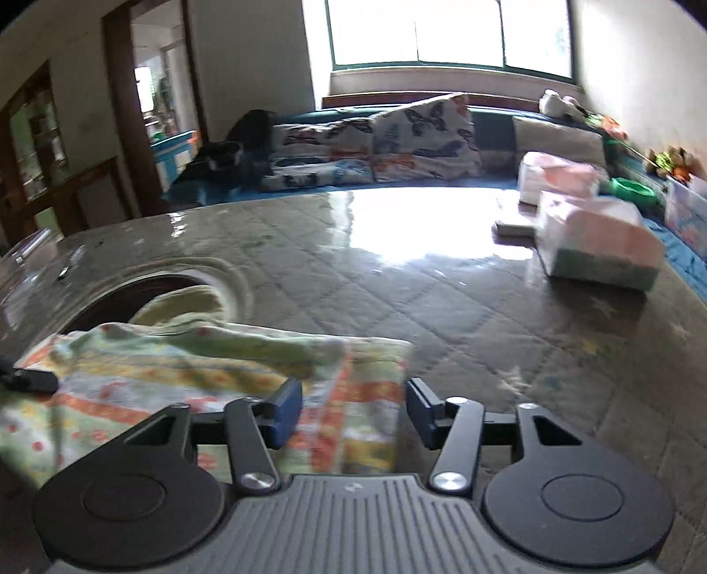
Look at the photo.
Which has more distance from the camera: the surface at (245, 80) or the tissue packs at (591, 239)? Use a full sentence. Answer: Ranking the tissue packs at (591, 239) and the surface at (245, 80) by depth, the farther comes out as the surface at (245, 80).
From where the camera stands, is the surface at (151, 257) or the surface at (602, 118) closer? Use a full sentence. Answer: Looking at the surface at (151, 257) and the surface at (602, 118), the camera sits closer to the surface at (151, 257).
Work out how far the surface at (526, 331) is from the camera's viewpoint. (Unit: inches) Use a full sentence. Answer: Along the camera's viewing axis, the surface at (526, 331) is 8.2 inches out.
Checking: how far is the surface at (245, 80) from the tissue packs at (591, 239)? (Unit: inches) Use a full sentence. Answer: As the crow flies, the surface at (245, 80) to the tissue packs at (591, 239) is 84.5 inches.
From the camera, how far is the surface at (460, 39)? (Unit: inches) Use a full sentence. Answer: Looking through the camera, the surface at (460, 39) is about 72.4 inches away.
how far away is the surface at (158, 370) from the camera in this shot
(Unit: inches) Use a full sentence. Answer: The photo places the surface at (158, 370) at a depth of 6.6 inches.
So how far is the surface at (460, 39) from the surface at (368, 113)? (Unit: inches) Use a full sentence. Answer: The distance from the surface at (460, 39) to the surface at (368, 113) is 50.2 inches.
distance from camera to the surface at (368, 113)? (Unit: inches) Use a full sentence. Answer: Looking through the camera, the surface at (368, 113) is about 64.1 inches away.
